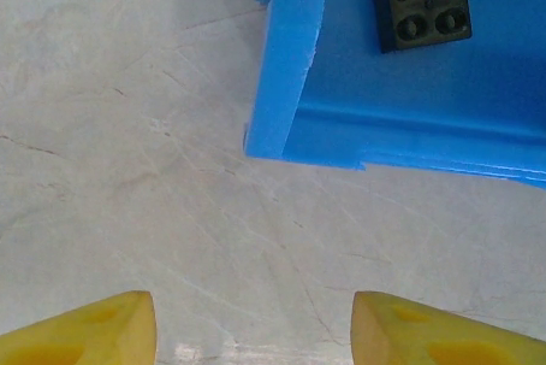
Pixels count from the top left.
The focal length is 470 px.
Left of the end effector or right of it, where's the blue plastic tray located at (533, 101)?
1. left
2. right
2
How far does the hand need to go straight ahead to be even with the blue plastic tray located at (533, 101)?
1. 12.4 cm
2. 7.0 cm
1
